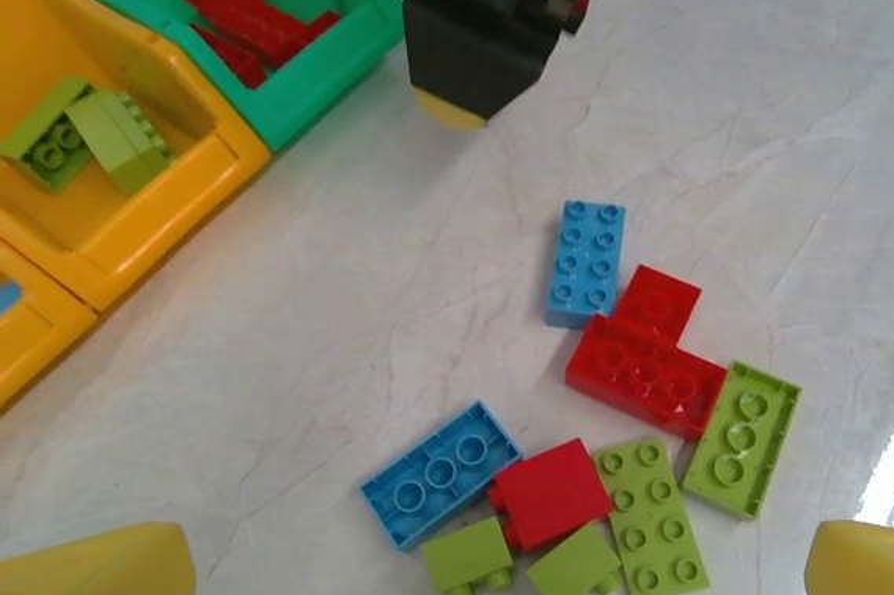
Q1. Sliding the green brick at [739, 449] straight sideways in the image until it meets the blue brick at [445, 473], which direction would it travel: left or right?
A1. Left

Q2. Which side of the red lego at [550, 493] needs a block so the green brick at [739, 449] can't slide sideways into it, left or right, from the camera's view?
A2. Right

